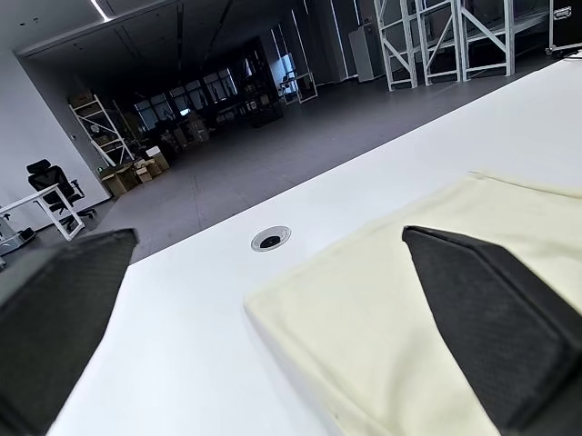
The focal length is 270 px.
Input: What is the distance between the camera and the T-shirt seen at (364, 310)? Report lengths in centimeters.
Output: Approx. 25.3 cm.
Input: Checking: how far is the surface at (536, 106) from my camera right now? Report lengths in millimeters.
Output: Approx. 503 mm.
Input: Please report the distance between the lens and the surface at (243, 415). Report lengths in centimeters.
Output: Approx. 20.6 cm.
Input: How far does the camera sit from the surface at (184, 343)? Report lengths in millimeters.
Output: Approx. 302 mm.
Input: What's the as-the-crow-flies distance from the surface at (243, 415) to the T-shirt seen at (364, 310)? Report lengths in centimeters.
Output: Approx. 13.1 cm.
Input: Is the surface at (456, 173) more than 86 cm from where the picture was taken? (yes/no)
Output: No.
